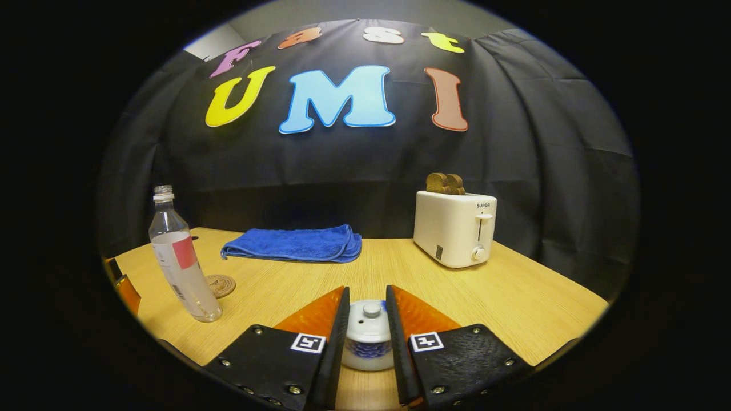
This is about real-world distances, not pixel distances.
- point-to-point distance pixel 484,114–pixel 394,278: 0.709 m.
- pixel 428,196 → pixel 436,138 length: 0.251 m.
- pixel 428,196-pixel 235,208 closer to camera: Pixel 428,196.
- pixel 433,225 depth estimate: 0.392 m.
